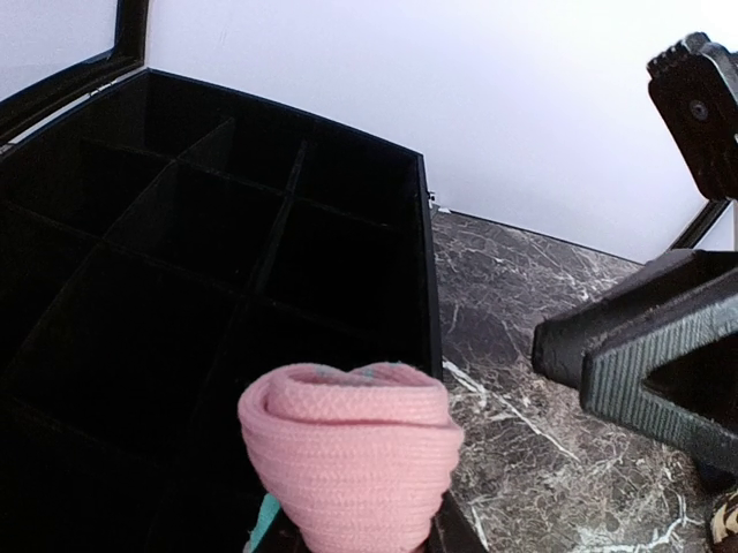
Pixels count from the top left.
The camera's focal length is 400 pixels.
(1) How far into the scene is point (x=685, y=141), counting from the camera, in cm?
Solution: 10.3 cm.
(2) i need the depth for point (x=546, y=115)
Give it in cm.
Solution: 37.2 cm.
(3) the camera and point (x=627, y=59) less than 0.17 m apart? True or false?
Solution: False.
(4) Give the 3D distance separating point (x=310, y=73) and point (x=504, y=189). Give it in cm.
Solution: 26.1 cm.
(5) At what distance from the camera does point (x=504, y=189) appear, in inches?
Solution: 17.4 in.
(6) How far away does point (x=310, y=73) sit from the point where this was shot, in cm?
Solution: 31.1 cm.
